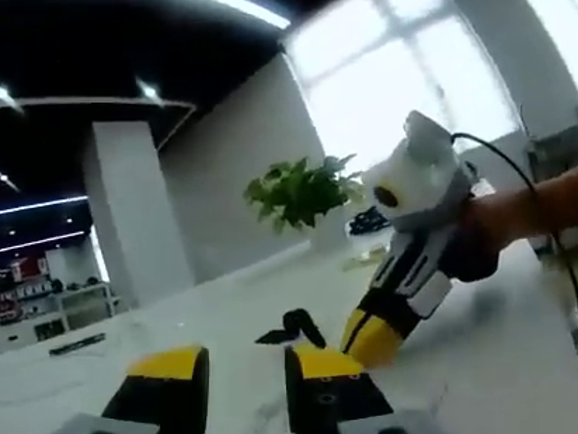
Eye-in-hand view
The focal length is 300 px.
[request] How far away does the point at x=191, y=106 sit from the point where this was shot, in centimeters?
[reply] 314.4 centimeters
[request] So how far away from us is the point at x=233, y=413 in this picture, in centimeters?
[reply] 18.5 centimeters
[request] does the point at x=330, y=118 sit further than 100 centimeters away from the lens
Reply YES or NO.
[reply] YES
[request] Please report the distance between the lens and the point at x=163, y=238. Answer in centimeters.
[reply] 272.6 centimeters
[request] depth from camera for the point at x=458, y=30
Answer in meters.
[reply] 1.707 meters
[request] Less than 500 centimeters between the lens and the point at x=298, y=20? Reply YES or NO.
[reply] YES
